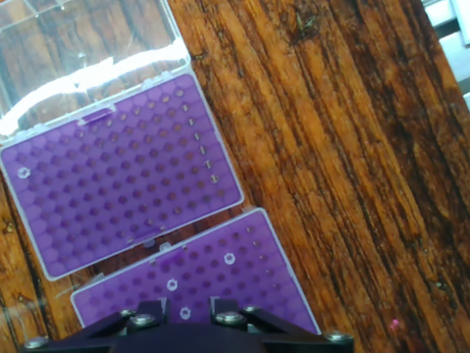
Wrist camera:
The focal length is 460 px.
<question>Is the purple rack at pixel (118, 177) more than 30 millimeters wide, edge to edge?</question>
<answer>Yes.</answer>
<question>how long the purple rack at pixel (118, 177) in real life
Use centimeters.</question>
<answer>12.1 centimeters.</answer>
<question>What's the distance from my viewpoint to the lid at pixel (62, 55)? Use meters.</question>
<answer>0.308 meters.</answer>
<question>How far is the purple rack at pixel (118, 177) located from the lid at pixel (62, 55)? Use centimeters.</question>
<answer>10.3 centimeters.</answer>
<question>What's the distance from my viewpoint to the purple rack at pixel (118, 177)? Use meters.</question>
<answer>0.263 meters.</answer>
